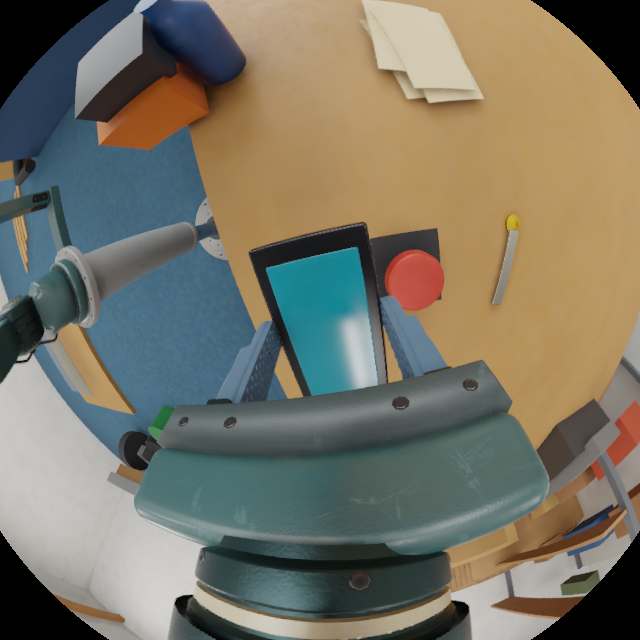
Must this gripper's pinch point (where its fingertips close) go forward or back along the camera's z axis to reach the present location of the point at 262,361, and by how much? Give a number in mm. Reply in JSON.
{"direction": "back", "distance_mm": 31}

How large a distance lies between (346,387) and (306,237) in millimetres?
114

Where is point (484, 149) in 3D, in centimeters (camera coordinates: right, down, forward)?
(23.2, -24.1, 20.3)

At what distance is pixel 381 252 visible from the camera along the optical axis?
0.959 ft

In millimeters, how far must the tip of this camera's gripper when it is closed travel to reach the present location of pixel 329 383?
51

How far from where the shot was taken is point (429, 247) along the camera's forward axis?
284mm

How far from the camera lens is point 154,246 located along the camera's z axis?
1.576 ft

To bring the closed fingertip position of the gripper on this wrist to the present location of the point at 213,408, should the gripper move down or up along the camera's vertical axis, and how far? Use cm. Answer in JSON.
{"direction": "down", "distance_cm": 2.9}

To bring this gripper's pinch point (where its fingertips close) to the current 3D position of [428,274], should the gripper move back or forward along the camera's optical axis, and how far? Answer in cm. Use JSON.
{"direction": "forward", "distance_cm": 10.0}

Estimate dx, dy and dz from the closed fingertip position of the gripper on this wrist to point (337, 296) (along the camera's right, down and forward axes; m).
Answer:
(0.005, -0.015, -0.016)

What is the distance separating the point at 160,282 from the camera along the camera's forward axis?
1.238 metres

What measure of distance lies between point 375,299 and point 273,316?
65mm

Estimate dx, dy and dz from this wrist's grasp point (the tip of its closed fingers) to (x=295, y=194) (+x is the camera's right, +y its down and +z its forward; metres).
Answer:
(-0.036, -0.159, 0.107)

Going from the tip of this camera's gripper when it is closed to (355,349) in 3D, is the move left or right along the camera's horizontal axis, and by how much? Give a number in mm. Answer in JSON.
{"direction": "right", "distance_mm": 19}

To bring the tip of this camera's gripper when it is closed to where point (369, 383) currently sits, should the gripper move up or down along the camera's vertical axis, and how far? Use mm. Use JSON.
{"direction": "down", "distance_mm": 48}

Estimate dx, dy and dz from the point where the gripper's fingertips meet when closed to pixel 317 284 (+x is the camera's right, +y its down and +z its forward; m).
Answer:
(-0.007, -0.022, -0.019)

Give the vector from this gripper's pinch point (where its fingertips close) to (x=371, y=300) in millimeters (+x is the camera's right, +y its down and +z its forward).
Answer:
(26, -13, -15)

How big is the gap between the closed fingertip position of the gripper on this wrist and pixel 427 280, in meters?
0.169

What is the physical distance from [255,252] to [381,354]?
4.20 inches

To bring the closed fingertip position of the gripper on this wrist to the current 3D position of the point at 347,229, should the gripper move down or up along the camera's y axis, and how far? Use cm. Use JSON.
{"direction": "up", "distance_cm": 5.0}
